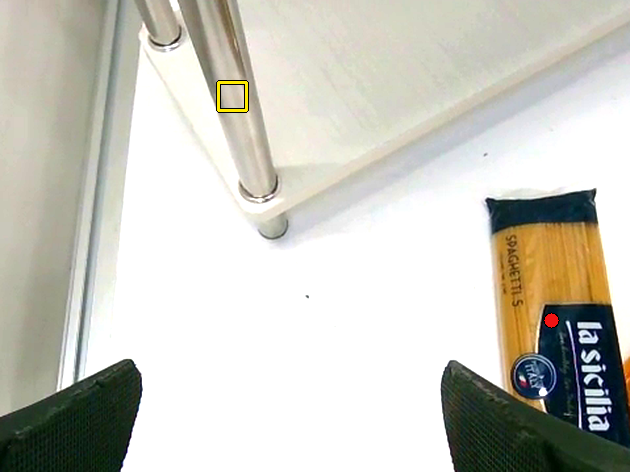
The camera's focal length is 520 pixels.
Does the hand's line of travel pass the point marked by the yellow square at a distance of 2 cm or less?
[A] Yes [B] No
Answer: [B] No
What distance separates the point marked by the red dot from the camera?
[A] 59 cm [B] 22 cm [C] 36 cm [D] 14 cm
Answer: [C] 36 cm
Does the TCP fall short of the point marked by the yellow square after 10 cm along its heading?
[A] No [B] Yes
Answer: [B] Yes
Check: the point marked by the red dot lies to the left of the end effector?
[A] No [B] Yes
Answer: [A] No
